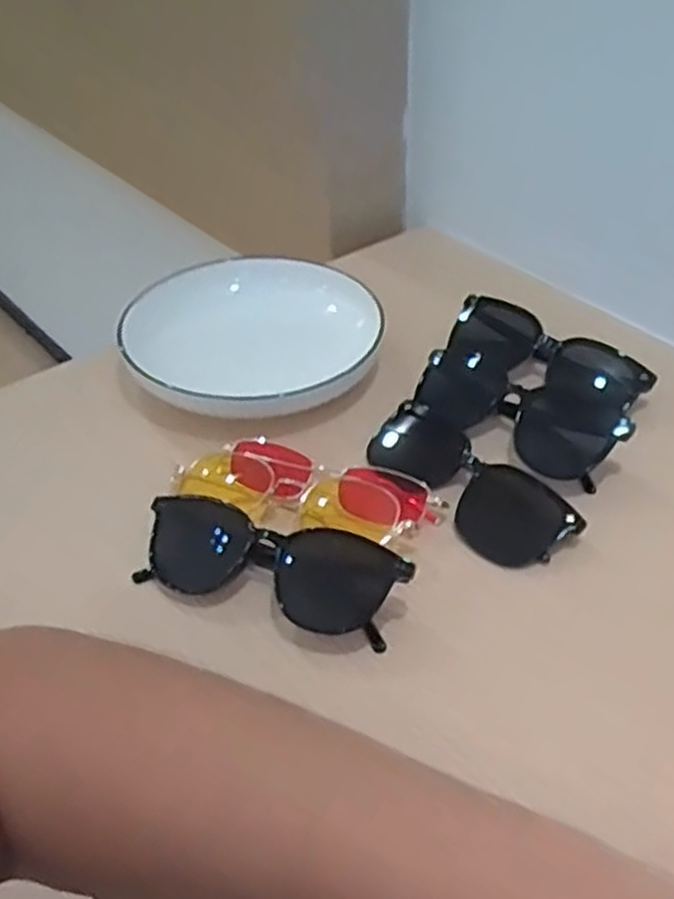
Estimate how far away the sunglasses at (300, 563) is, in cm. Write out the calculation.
Endpoints: (150, 506), (411, 581)
Real span ≈ 13.7 cm
Span in the image = √((411 − 150)² + (581 − 506)²) = 272 px
Focal length ≈ 780 px
Depth = focal length × real span / span in the image = 780 × 13.7 / 272 = 39.3 cm
